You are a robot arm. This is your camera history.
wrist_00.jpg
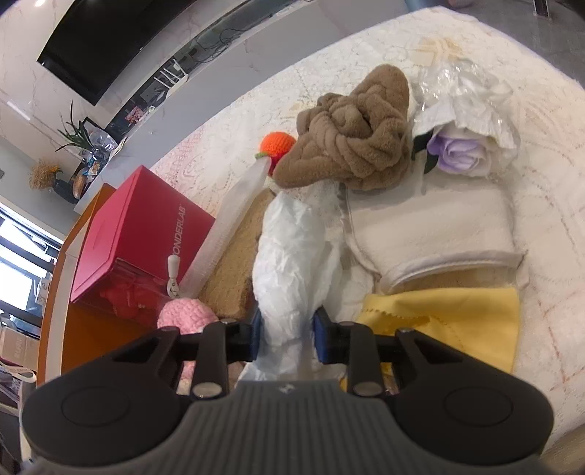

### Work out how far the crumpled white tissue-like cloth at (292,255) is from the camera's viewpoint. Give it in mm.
126 millimetres

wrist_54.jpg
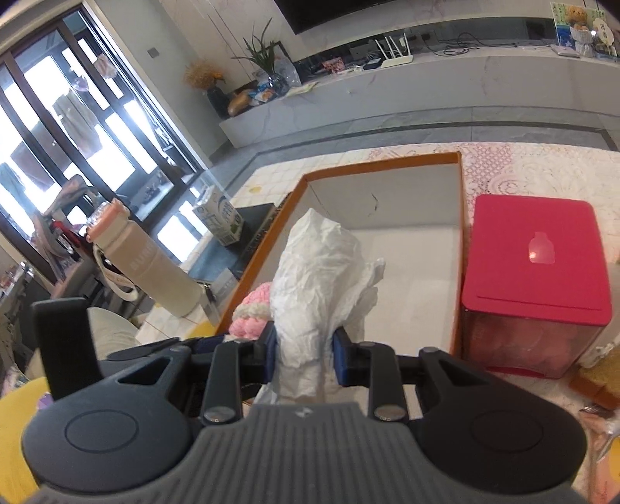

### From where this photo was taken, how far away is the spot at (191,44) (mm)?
1841 millimetres

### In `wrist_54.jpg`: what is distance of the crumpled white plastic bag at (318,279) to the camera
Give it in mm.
119 millimetres

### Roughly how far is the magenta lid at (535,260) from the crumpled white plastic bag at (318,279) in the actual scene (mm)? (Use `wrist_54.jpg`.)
166 millimetres

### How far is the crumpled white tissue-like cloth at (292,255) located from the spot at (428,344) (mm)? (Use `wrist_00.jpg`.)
72 millimetres

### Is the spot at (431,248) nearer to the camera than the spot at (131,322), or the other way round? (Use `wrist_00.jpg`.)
the spot at (431,248)

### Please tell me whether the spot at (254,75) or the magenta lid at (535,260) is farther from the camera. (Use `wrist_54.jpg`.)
the spot at (254,75)

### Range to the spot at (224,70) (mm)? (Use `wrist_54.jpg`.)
2017 millimetres

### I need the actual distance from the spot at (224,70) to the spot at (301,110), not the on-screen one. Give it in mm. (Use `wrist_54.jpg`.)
906 millimetres

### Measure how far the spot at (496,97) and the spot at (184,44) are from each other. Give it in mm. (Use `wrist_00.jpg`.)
1866 millimetres

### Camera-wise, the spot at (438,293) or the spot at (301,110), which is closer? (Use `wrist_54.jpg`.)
the spot at (438,293)

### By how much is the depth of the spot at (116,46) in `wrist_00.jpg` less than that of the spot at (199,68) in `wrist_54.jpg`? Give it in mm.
779 millimetres

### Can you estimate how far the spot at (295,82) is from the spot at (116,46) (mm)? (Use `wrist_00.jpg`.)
1627 millimetres

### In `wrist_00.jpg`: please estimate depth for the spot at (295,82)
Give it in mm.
393 millimetres

